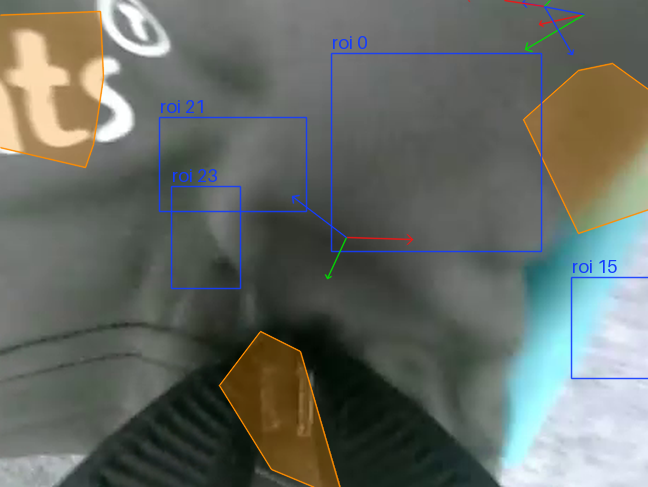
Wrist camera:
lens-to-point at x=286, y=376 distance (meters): 0.121
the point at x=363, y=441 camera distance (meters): 0.100
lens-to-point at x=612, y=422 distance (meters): 0.177
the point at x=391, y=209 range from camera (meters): 0.113
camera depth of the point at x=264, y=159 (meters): 0.112
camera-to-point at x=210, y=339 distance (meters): 0.129
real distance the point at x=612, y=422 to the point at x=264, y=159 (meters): 0.130
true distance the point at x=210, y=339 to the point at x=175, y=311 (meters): 0.009
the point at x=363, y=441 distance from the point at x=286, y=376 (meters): 0.026
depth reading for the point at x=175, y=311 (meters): 0.128
